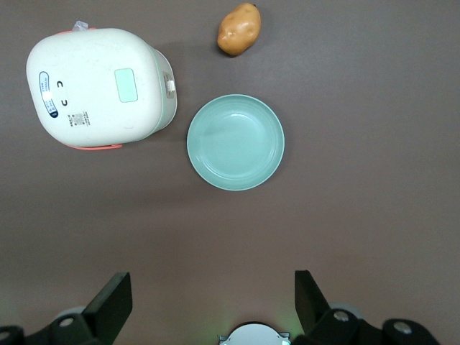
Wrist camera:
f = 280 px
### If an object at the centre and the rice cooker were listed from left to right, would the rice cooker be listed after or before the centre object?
before

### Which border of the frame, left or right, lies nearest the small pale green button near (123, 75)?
left

